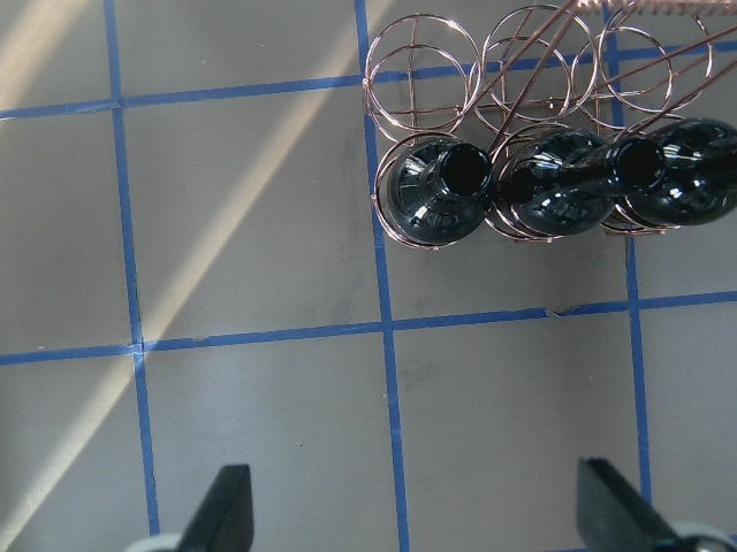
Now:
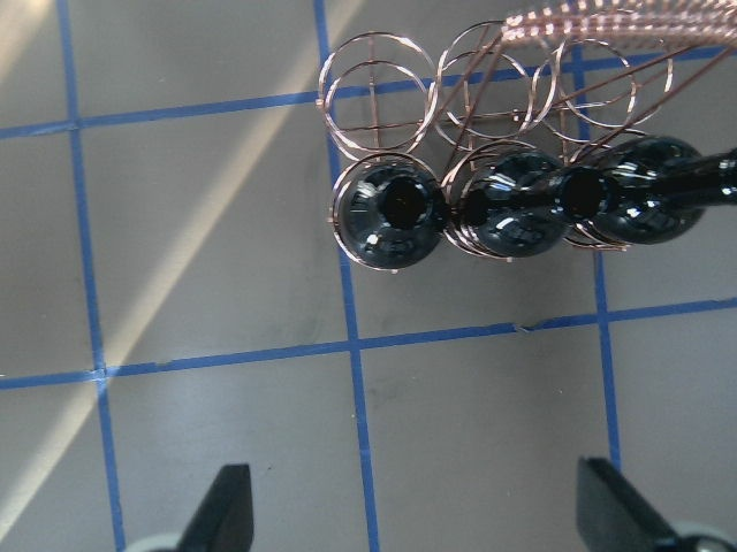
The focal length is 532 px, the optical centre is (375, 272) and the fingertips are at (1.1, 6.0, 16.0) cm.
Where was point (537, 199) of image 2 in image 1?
[585, 175]
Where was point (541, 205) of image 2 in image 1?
[593, 179]
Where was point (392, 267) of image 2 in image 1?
[433, 243]
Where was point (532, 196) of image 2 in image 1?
[579, 172]
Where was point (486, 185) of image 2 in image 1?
[532, 164]
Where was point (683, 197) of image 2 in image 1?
[727, 175]
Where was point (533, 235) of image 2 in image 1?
[579, 212]
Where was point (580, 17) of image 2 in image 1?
out of view
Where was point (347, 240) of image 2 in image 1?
[391, 216]
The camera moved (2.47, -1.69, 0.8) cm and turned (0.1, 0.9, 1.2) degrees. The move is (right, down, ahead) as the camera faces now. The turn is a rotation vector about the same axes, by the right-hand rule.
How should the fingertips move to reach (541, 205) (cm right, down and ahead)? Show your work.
Same point in image 1: (593, 179)
Lens distortion: small
Without the rotation = (593, 179) rotated by (-0.1, -0.9, -1.2) degrees = (581, 176)
Shift in x = 581 - 541 = 40 px
Pixels from centre = 581 - 375 = 206 px
Depth = (focal length * move right - pixels from centre * move ahead) / shift = (532 * 2.47 - 206 * 0.8) / 40 = (1314.04 - 164.8) / 40 = 1149.24 / 40 = 28.7 cm
Right of the camera = (x - centre x) * depth / focal length = (541 - 375) * 28.7 / 532 = 9.0 cm
Down from the camera = (y - centre y) * depth / focal length = (205 - 272) * 28.7 / 532 = -3.6 cm
From the fingertips = (right, down, depth) - fingertips = (9.0, -3.6, 28.7) - (1.1, 6.0, 16.0) = (7.9, -9.6, 12.7) cm
Between the fingers? no
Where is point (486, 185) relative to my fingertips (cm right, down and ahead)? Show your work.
Same point in image 1: (532, 164)
Lens distortion: small
Without the rotation = (532, 164) rotated by (-0.1, -0.9, -1.2) degrees = (521, 162)
Shift in x = 521 - 486 = 35 px
Pixels from centre = 521 - 375 = 146 px
Depth = (focal length * move right - pixels from centre * move ahead) / shift = (532 * 2.47 - 146 * 0.8) / 35 = (1314.04 - 116.8) / 35 = 1197.24 / 35 = 34.2 cm
Right of the camera = (x - centre x) * depth / focal length = (486 - 375) * 34.2 / 532 = 7.1 cm
Down from the camera = (y - centre y) * depth / focal length = (185 - 272) * 34.2 / 532 = -5.6 cm
From the fingertips = (right, down, depth) - fingertips = (7.1, -5.6, 34.2) - (1.1, 6.0, 16.0) = (6.0, -11.6, 18.2) cm
Between the fingers? no
